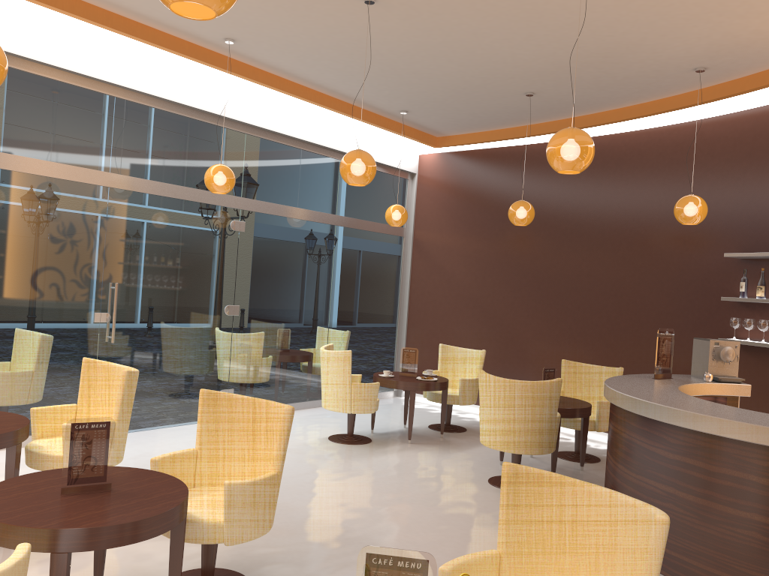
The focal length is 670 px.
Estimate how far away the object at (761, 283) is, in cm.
653.4
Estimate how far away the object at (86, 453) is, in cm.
299.2
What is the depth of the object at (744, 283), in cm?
669.5
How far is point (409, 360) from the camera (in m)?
7.725
